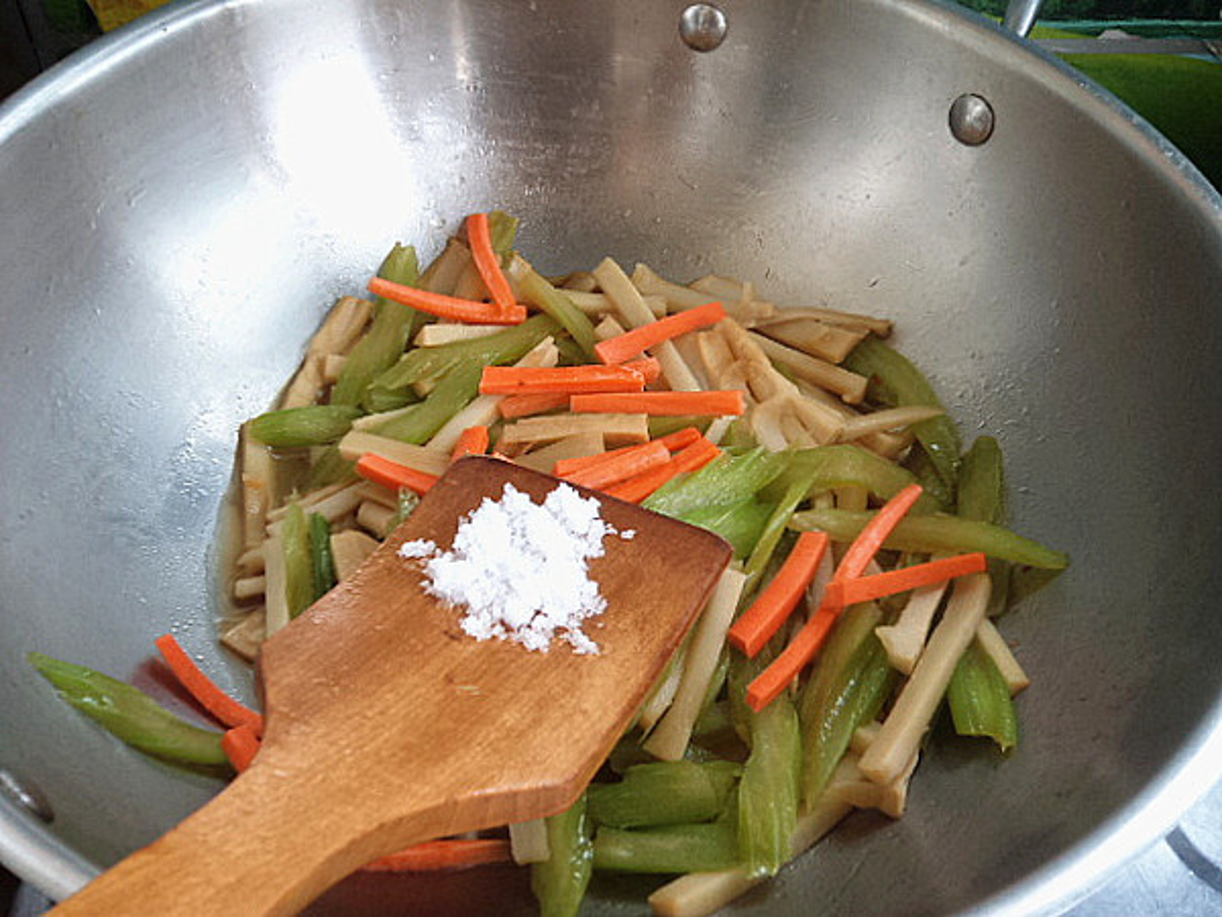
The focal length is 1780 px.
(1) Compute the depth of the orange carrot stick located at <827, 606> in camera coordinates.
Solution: around 16 in
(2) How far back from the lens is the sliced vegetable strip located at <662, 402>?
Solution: around 18 in
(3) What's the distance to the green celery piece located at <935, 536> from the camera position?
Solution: around 16 in
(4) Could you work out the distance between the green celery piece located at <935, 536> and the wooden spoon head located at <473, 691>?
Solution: around 5 in
